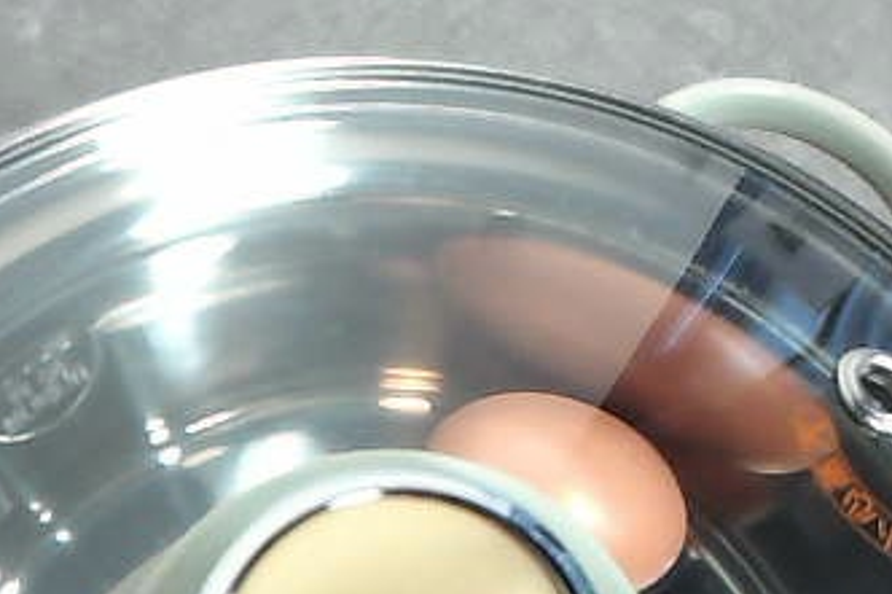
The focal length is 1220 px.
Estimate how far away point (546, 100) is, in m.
0.219
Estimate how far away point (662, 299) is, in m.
0.229
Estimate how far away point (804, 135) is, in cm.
24.4
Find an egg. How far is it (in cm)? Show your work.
Pixel: (560, 447)
Edge pixels: (476, 401), (684, 539)
Apparent size = sqrt((684 - 476)^2 + (539 - 401)^2) = 250 px
Physical size ≈ 5.1 cm
Depth = focal length * physical size / apparent size = 1220 * 5.1 / 250 = 24.9 cm
